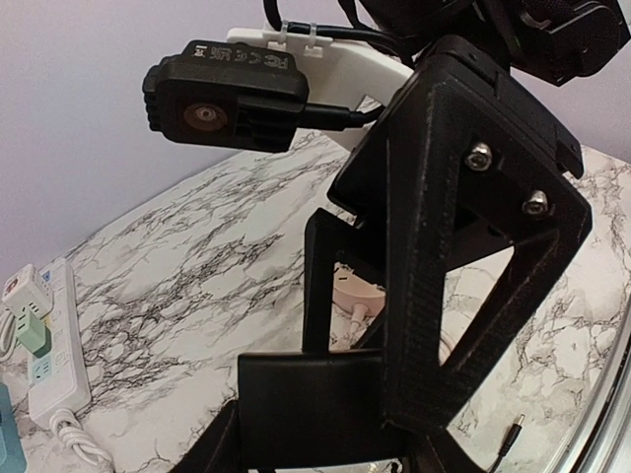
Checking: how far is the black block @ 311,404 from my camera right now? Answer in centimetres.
8.4 centimeters
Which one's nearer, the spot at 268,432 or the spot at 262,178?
the spot at 268,432
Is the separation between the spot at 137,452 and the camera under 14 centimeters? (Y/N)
N
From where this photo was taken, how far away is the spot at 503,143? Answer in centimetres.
6.9 centimeters
